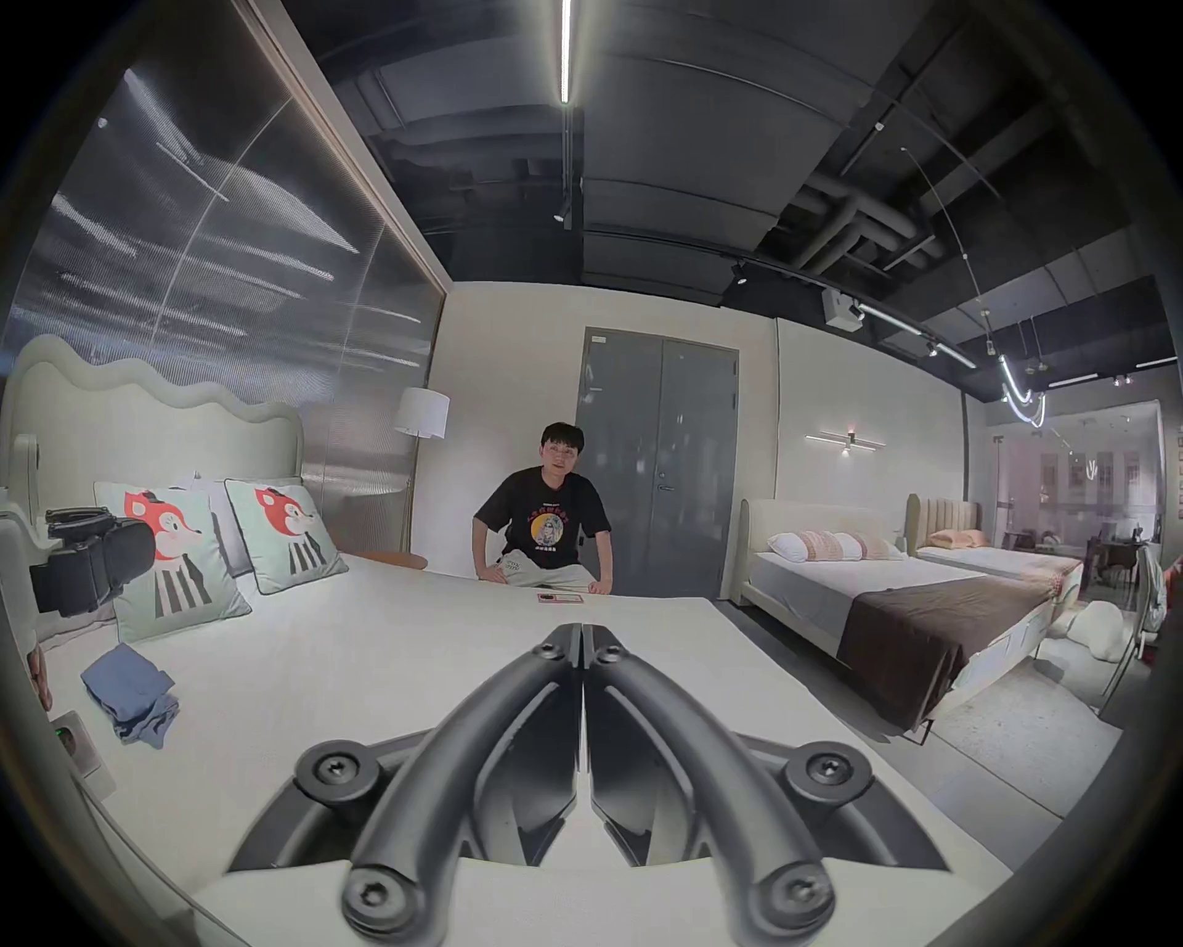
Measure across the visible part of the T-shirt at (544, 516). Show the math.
True span: about 54.3 cm
Edge pixels: (507, 552), (585, 478)
Span in the image = sqrt((585 - 507)^2 + (552 - 478)^2) = 108 px
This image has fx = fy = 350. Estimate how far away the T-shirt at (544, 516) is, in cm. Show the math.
Distance = focal length * true span / span in the image = 350 * 54.3 / 108 = 176.0 cm
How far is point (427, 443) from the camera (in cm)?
281.5
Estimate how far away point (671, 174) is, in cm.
152.7
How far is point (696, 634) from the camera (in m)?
0.98
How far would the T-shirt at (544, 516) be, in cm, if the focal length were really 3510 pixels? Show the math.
Distance = focal length * true span / span in the image = 3510 * 54.3 / 108 = 1764.8 cm
